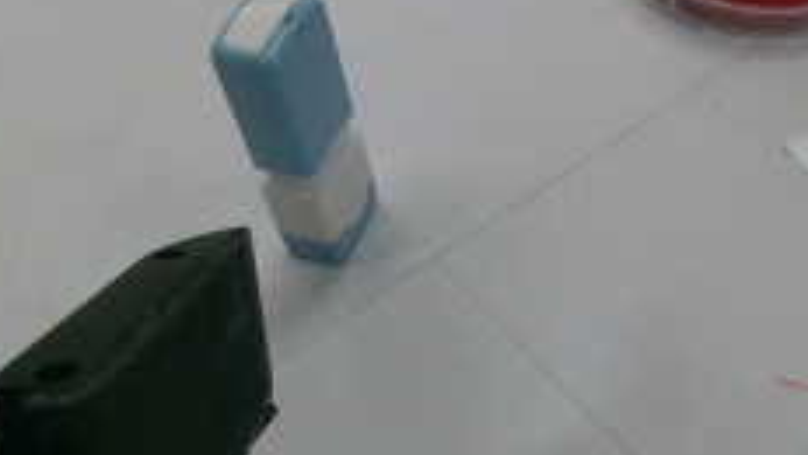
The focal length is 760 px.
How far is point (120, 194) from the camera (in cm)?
19.6
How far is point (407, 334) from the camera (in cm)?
17.5
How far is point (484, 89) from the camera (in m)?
0.217
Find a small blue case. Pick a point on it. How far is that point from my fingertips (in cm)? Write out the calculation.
Where the fingertips would meet: pixel (555, 310), depth ≈ 10.8 cm
Small blue case: pixel (278, 61), depth ≈ 13.7 cm
Ahead = object depth − fingertip depth = 13.7 − 10.8 = 2.9 cm
Right of the fingertips ≈ -4.9 cm
Down from the fingertips ≈ -4.6 cm
Total distance = √(ahead² + right² + down²) = √(2.9² + (-4.9)² + (-4.6)²) = 7.3 cm
